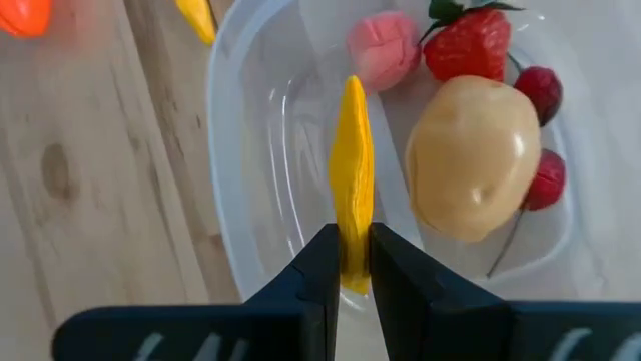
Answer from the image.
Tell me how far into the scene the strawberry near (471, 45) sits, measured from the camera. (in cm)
11.6
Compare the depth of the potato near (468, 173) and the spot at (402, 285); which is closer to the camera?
spot at (402, 285)
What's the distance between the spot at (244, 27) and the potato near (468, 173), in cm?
9.7
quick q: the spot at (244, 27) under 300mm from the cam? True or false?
True.
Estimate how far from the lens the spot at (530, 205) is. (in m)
0.124
